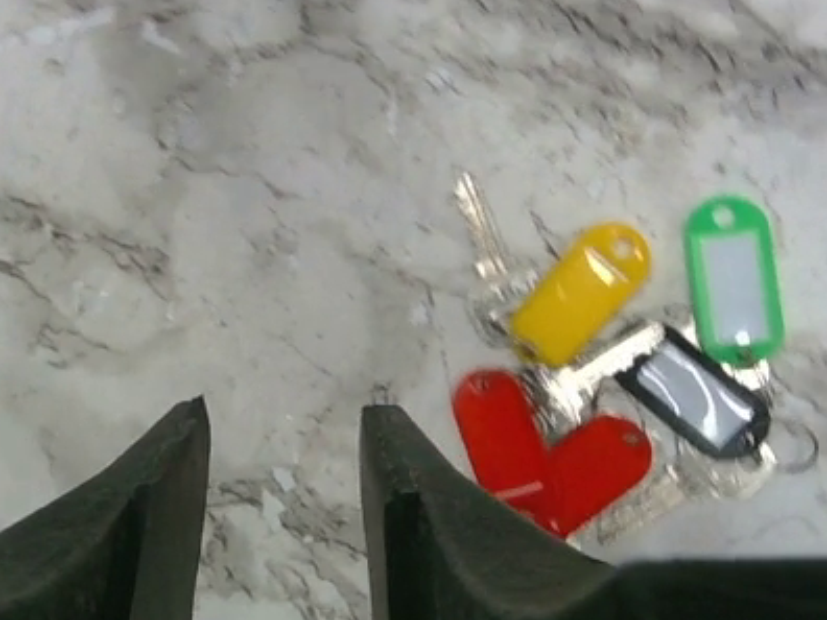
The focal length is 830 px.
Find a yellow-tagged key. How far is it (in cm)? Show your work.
Location: (598, 276)
Opposite edges: (529, 351), (635, 234)
Apparent span = sqrt((635 - 529)^2 + (351 - 234)^2) = 158 px
Actual span ≈ 4.5 cm
Distance from the camera = focal length * actual span / apparent span = 830 * 4.5 / 158 = 23.6 cm
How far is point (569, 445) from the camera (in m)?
0.236
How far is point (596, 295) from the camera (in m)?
0.235
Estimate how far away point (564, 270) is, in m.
0.238
